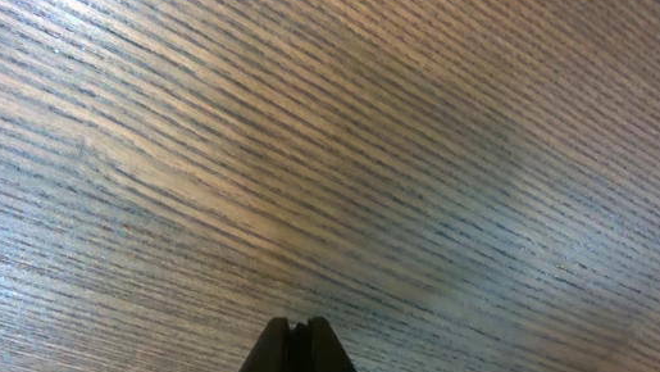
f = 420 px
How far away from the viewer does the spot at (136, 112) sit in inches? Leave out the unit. 3.5
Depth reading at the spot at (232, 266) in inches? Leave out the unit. 4.0
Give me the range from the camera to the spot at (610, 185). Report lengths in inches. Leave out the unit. 4.8
